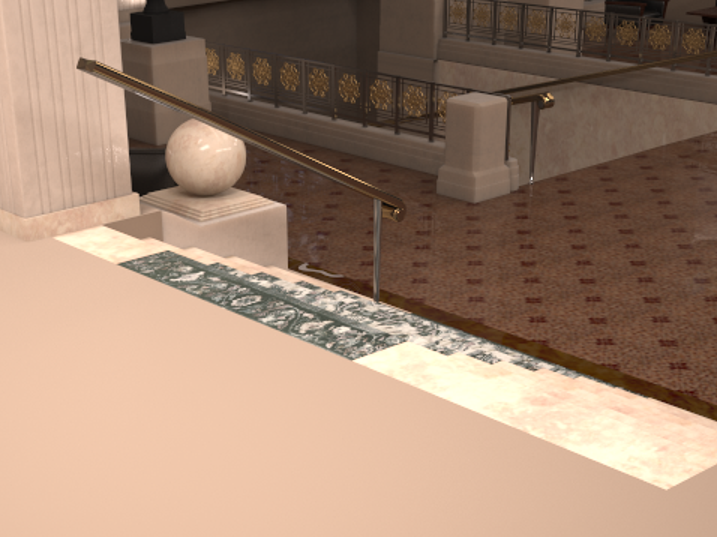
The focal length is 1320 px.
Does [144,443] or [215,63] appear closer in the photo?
[144,443]

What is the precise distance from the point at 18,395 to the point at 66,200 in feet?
7.53

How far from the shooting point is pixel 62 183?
23.9ft

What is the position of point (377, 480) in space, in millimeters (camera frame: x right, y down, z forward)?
(67, 729, 4523)

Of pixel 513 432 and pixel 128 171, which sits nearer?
pixel 513 432

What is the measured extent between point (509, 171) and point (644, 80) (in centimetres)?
461

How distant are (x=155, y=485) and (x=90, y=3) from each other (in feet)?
11.5

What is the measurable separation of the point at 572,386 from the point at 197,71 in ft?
28.0

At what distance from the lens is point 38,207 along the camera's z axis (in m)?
7.22

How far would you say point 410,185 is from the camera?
1197 centimetres

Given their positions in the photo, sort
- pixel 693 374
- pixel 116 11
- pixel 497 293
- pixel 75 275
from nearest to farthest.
pixel 75 275 < pixel 116 11 < pixel 693 374 < pixel 497 293

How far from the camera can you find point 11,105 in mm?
6991

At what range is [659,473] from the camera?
15.0ft

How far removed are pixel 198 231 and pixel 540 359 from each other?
2.16 metres

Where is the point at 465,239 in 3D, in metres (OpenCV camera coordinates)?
(0.82, -0.21, 10.43)

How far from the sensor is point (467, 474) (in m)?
4.57

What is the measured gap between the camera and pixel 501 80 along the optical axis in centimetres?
1712

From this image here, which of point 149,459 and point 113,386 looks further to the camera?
point 113,386

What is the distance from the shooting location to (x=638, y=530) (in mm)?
4202

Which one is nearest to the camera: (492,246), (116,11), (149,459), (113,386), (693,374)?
(149,459)

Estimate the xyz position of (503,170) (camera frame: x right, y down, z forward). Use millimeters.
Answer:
(1215, -809, 11556)

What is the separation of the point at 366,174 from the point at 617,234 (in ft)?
8.92

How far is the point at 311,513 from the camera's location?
169 inches
